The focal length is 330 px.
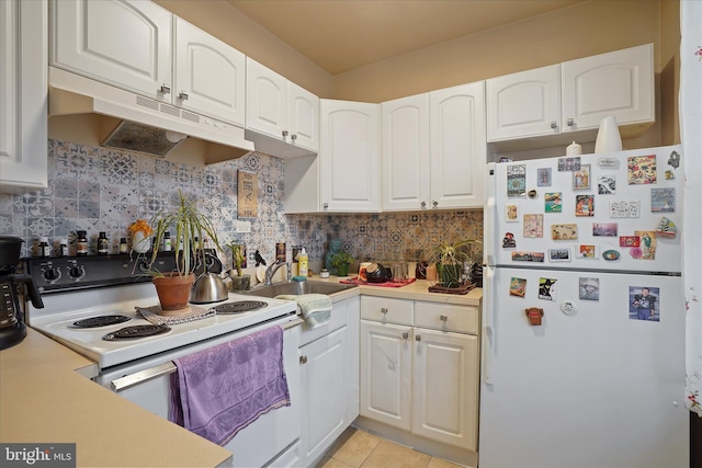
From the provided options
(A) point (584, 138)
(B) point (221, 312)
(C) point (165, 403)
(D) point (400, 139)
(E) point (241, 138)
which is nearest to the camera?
(C) point (165, 403)

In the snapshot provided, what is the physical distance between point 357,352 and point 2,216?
5.69ft

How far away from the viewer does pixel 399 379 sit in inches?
76.4

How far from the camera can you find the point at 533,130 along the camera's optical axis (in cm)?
183

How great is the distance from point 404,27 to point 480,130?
2.97 ft

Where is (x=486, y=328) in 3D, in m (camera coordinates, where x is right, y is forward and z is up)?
(0.67, 1.62, -0.46)

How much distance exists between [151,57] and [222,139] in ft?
1.27

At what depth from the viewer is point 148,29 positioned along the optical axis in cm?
128

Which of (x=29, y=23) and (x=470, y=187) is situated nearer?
(x=29, y=23)

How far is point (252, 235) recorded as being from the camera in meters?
2.11

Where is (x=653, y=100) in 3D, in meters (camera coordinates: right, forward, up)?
(1.46, 1.59, 0.65)

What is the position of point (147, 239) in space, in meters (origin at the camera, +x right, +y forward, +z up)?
(-0.90, 1.45, -0.02)

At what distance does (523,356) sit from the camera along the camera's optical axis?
154 centimetres

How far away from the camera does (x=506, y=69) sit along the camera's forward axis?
7.23 feet

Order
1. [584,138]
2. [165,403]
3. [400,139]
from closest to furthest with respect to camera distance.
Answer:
[165,403] < [584,138] < [400,139]

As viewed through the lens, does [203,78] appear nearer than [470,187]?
Yes

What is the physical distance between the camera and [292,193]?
2322 mm

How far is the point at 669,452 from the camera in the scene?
128cm

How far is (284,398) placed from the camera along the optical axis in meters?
1.35

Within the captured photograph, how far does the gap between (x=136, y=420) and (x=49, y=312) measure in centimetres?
98

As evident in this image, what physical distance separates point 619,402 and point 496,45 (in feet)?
7.10

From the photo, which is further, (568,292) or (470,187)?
(470,187)

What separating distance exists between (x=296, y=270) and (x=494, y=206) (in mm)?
1394
